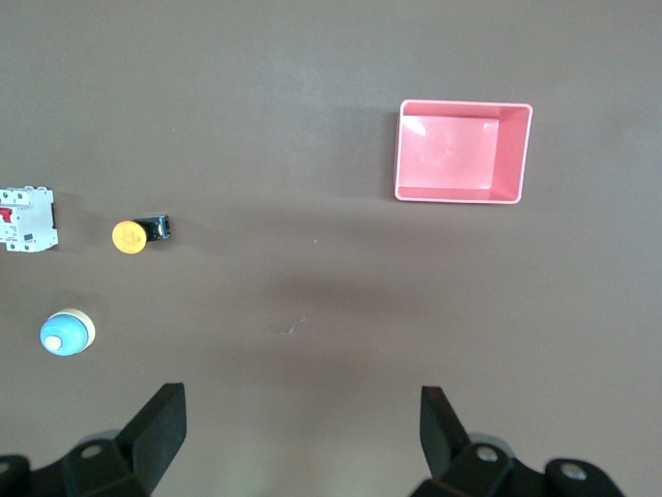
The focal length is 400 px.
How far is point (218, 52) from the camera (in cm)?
48.4
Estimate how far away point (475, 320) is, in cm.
56.7
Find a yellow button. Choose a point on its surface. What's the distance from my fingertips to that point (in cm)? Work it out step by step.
Where the fingertips would meet: at (307, 395), depth ≈ 16.4 cm
Yellow button: at (129, 235), depth ≈ 46.1 cm
Forward = object depth - fingertip depth = 46.1 - 16.4 = 29.7 cm
Right of the fingertips ≈ -22.5 cm
Down from the fingertips ≈ -7.7 cm
Straight-line distance = √(forward² + right² + down²) = √(29.7² + (-22.5)² + (-7.7)²) = 38.0 cm
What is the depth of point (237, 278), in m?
0.555
